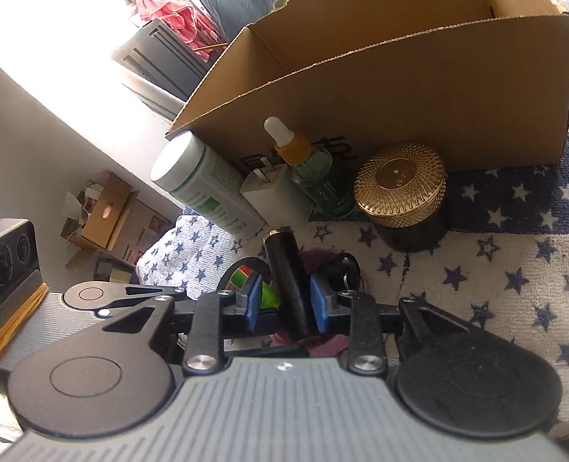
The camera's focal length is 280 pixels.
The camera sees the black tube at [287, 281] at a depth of 17.5 centimetres.
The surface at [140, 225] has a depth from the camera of 117.6 centimetres.
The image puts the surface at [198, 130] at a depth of 21.9 centimetres.
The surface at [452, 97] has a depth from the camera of 12.4 centimetres.
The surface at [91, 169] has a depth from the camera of 101.2 centimetres.
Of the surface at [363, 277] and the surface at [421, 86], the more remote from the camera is the surface at [363, 277].
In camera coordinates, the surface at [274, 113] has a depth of 18.2 centimetres.
